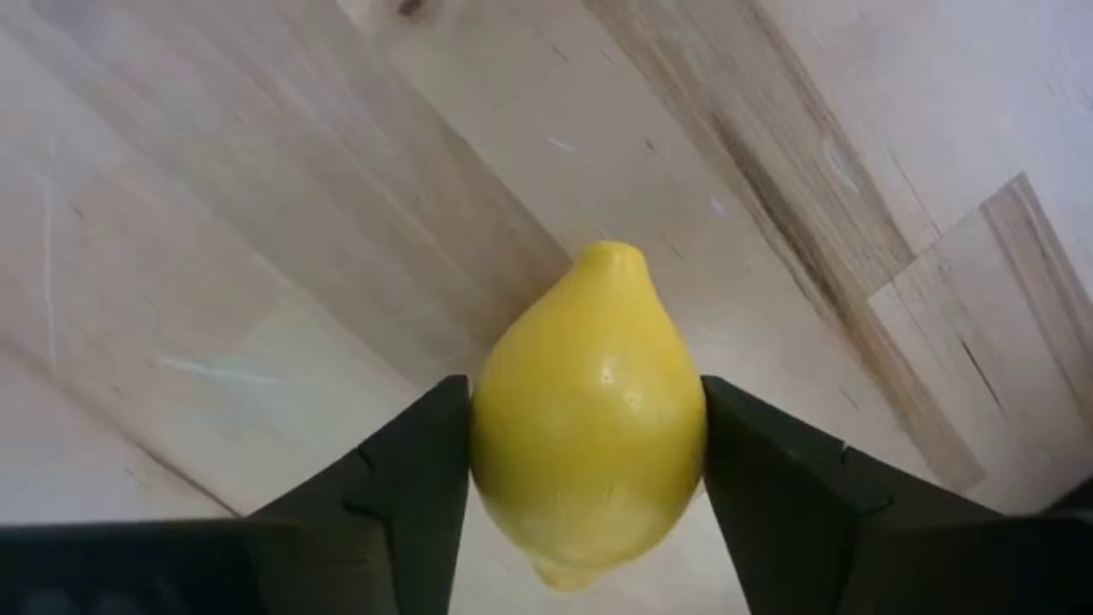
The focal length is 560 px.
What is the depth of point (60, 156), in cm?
10.2
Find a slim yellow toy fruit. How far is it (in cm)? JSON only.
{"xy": [590, 402], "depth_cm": 8.5}
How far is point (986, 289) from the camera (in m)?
0.137
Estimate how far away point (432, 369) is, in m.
0.127
